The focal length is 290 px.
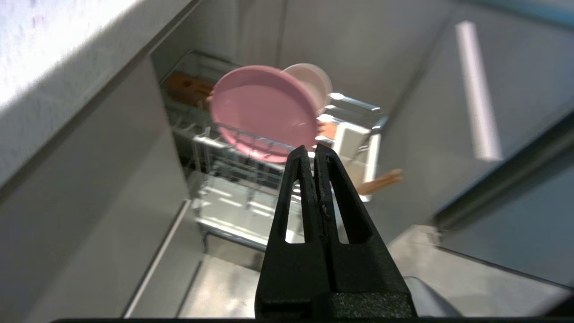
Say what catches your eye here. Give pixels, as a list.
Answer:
- plate (265,110)

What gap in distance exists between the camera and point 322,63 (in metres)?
0.661

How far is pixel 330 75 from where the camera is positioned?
67.5cm
